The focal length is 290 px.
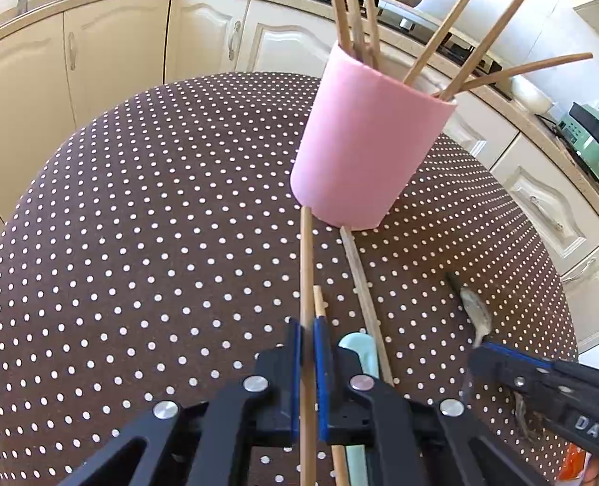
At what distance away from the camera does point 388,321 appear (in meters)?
0.166

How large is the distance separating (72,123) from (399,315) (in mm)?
1162

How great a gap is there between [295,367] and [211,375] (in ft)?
0.185

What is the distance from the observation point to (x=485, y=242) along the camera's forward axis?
0.245 metres

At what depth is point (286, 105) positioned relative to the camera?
0.286 metres

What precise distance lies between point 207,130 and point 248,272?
0.143m

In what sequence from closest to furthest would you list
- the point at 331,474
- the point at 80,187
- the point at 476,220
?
the point at 331,474, the point at 80,187, the point at 476,220

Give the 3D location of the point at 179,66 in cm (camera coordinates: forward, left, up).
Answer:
(92.5, 47.7, 70.8)

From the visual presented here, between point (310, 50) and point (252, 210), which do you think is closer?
point (252, 210)

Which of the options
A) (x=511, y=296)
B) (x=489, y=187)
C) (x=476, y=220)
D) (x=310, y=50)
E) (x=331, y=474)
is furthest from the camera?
(x=310, y=50)

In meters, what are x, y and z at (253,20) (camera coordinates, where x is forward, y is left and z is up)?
(0.669, 0.140, 0.666)

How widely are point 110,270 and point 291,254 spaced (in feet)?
0.357

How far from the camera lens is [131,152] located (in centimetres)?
19.4

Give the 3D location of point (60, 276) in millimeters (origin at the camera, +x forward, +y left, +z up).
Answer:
(124, 137, -17)

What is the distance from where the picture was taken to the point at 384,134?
0.462ft

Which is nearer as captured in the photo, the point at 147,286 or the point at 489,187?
the point at 147,286

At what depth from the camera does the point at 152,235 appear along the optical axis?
158 mm

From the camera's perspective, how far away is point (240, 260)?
165 millimetres

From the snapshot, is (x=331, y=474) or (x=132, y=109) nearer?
(x=331, y=474)

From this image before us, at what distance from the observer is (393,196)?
0.188 m

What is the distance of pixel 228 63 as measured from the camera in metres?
0.817

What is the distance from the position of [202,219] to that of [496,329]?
23.4 centimetres

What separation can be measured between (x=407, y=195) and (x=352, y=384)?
208mm
